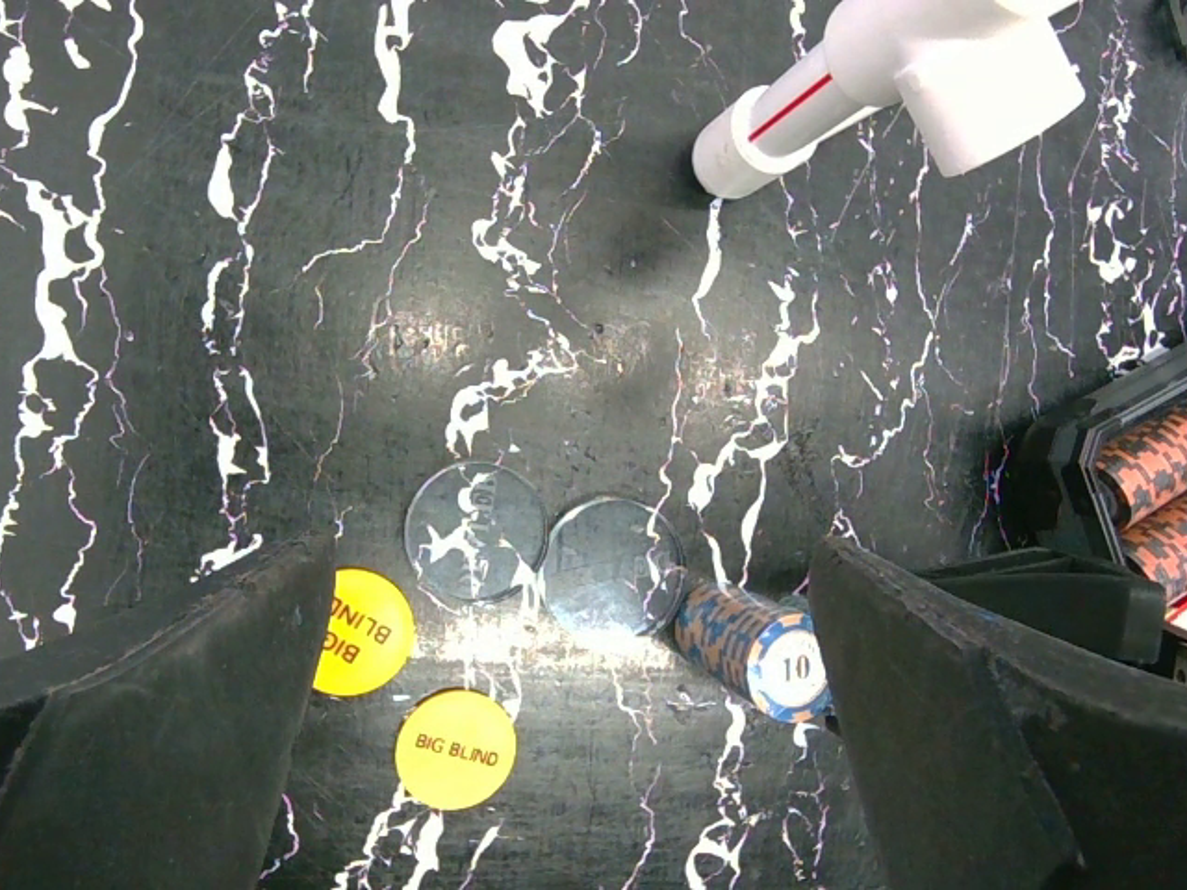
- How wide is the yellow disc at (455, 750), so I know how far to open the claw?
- 4.7 centimeters
